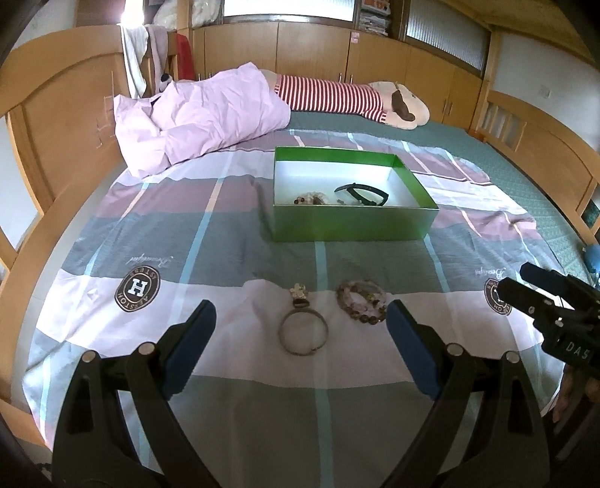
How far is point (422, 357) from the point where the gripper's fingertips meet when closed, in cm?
7.7

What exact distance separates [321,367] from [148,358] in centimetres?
21.0

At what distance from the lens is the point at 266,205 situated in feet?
1.38

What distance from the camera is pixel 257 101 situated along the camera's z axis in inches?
23.93

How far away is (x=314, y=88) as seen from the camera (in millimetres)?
888

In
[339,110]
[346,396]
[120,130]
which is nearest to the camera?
[346,396]

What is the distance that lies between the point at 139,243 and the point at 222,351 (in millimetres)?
246

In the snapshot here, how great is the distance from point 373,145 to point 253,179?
43.1cm

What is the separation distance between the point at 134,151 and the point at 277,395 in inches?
22.95

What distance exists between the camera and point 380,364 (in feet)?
0.75

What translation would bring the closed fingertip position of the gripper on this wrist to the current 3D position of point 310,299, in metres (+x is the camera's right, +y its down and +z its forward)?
(0.013, 0.044, 0.160)

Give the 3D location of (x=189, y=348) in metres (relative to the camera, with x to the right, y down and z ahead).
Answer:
(-0.045, 0.045, 0.078)

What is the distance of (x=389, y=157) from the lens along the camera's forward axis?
0.47 metres

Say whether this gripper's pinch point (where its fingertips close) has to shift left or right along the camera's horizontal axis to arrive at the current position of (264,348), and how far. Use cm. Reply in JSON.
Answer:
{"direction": "left", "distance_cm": 4.0}

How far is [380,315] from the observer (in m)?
0.28

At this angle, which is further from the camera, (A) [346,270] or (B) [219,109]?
(B) [219,109]

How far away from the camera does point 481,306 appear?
0.28 metres

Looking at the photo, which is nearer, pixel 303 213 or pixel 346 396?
pixel 346 396

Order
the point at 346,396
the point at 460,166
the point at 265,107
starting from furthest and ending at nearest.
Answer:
the point at 460,166 → the point at 265,107 → the point at 346,396

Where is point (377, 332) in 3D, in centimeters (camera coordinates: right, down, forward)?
(9.7, 11.7, 26.1)

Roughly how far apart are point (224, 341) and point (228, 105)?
60.4cm

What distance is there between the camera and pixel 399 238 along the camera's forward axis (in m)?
0.38

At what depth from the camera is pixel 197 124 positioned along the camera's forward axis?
0.51 m

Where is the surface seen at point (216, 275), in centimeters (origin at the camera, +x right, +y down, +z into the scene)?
(-11.6, 5.2, 30.5)

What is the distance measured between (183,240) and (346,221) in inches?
10.27

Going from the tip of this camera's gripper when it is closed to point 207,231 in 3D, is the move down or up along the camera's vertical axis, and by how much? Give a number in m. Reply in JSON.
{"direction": "up", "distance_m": 0.047}

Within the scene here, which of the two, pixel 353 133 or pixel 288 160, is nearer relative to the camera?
pixel 288 160
